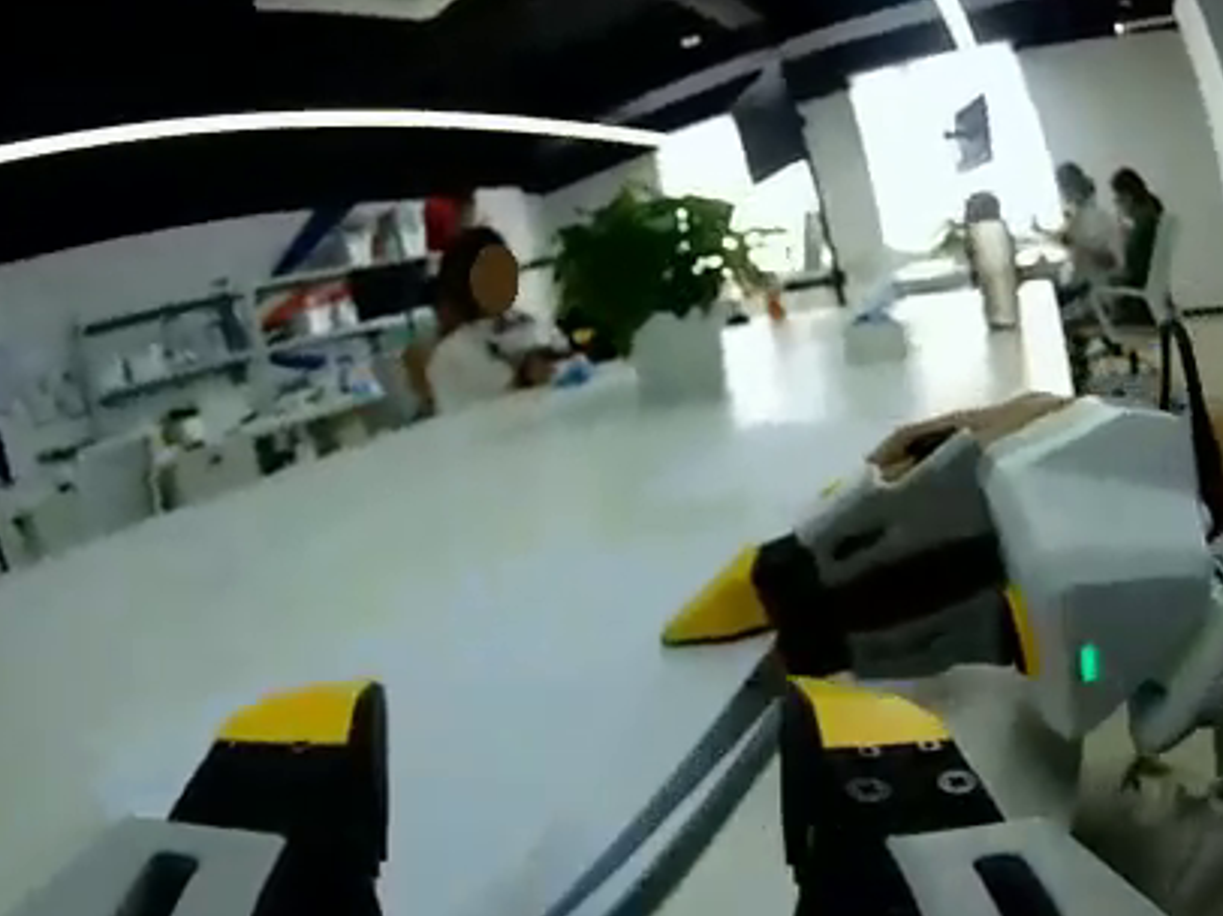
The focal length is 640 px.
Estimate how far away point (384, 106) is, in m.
4.197
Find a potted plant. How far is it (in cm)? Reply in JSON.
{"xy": [643, 272], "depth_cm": 87.8}
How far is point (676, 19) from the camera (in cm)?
394.2
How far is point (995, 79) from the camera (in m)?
4.045
